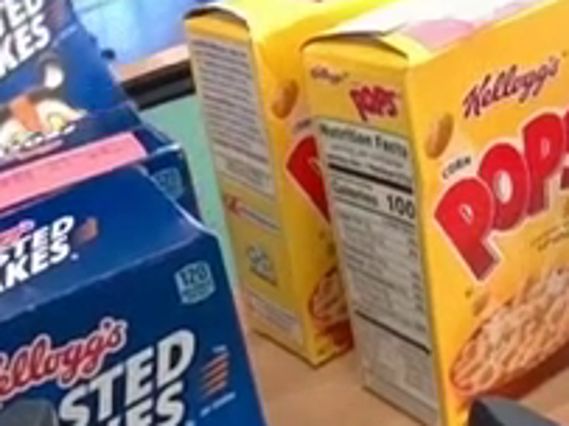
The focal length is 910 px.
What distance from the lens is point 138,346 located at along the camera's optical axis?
0.538 ft

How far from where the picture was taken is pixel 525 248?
26.0cm

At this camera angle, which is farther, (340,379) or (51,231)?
(340,379)

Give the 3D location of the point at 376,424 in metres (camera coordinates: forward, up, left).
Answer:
(0.285, -0.067, -0.029)

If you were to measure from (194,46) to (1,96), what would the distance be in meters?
0.06

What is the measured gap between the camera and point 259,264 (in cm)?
31.4

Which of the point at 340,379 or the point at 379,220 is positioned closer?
the point at 379,220

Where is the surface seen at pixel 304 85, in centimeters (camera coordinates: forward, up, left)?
(27.3, 3.7, -0.5)

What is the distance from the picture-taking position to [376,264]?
25.7cm

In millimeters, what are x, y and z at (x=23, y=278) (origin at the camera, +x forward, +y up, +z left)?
(160, -12, 48)

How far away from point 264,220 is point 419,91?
0.09 meters

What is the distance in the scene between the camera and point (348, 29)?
0.23m

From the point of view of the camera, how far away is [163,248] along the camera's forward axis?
16.2cm

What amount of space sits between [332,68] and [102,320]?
0.346ft

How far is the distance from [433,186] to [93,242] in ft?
0.32

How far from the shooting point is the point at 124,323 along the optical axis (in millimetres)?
161

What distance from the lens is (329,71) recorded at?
239 millimetres

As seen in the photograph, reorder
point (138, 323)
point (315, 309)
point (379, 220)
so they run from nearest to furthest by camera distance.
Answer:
point (138, 323), point (379, 220), point (315, 309)

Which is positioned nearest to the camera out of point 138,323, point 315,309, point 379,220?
point 138,323

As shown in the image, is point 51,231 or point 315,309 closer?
point 51,231

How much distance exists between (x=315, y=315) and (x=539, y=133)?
9.9cm

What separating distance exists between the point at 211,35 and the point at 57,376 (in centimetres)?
14.6

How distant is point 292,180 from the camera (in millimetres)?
284
